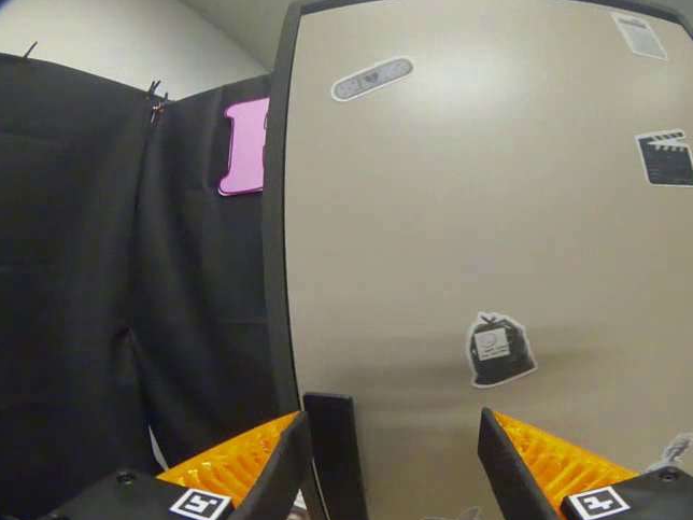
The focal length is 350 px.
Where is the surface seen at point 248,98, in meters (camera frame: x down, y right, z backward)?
(-0.556, -0.316, -0.919)

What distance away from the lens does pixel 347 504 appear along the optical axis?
200 mm

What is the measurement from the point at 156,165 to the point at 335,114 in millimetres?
856

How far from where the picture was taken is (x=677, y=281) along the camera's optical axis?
0.144 meters

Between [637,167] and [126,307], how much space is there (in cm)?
103.7

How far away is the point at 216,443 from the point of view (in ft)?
2.508

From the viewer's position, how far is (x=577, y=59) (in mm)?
165

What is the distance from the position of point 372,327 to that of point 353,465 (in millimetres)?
113

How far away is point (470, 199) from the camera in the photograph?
0.192m

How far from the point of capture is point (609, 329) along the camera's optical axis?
0.531 feet

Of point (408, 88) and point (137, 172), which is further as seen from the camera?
point (137, 172)

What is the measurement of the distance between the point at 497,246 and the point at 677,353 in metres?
0.159

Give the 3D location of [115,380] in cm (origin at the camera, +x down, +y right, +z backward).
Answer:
(36.8, -67.1, -75.9)

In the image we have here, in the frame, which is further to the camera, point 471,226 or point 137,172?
point 137,172

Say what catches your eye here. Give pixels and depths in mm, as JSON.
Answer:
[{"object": "cabinet door", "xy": [521, 287], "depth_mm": 182}]

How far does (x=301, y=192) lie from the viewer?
22.4 centimetres

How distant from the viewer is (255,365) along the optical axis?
776mm
